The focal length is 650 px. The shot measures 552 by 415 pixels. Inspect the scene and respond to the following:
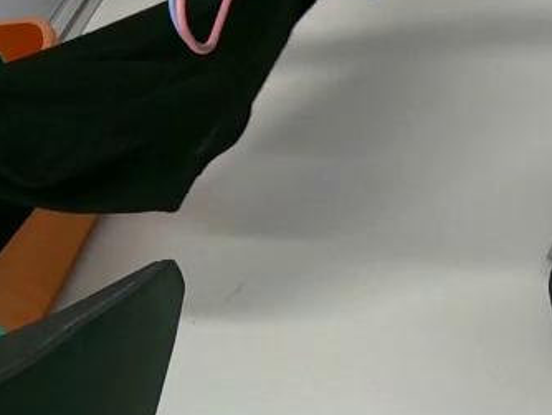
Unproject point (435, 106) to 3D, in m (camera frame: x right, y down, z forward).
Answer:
(0.152, -0.096, 0.601)

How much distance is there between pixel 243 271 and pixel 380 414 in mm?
195

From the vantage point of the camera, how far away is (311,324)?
538 millimetres

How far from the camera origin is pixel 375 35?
0.696 meters

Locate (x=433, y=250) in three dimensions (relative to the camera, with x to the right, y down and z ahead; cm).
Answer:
(13.0, 3.5, 51.9)

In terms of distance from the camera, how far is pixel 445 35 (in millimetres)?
647

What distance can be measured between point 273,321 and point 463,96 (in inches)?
10.68

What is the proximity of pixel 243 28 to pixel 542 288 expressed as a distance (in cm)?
28.4

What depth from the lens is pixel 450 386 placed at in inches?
17.86

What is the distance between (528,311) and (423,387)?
3.73 inches

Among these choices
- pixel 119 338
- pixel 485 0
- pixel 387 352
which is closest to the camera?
pixel 119 338

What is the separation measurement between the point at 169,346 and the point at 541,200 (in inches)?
16.56

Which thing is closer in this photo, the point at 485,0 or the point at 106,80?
the point at 106,80

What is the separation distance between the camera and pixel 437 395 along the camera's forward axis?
45.5 cm

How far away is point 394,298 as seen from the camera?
0.513 meters

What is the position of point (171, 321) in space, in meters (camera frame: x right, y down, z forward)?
(-0.023, 0.026, 0.150)

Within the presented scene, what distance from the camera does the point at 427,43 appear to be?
65.2 centimetres

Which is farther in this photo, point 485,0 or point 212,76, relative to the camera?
point 485,0

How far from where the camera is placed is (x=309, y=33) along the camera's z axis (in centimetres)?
75.0

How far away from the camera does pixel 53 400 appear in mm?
98

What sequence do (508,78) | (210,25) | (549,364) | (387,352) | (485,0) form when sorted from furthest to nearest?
(485,0) > (508,78) > (387,352) > (549,364) > (210,25)

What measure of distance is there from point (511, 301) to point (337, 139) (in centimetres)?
24.9

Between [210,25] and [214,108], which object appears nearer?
[210,25]
